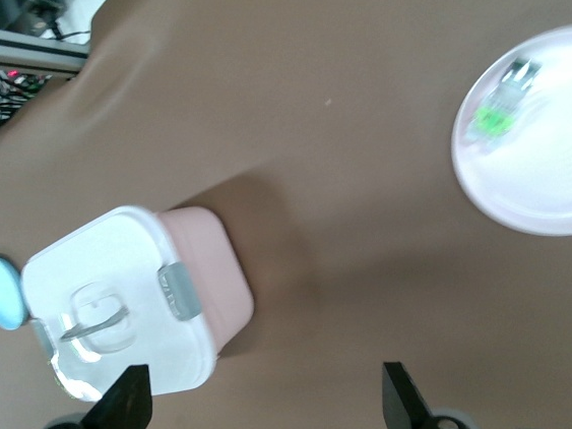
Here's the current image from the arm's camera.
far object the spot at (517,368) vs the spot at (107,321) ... the spot at (107,321)
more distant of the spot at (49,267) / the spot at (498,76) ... the spot at (49,267)
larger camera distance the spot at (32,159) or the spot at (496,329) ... the spot at (32,159)
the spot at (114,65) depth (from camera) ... 62cm
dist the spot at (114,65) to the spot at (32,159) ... 30cm
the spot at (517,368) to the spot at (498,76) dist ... 31cm
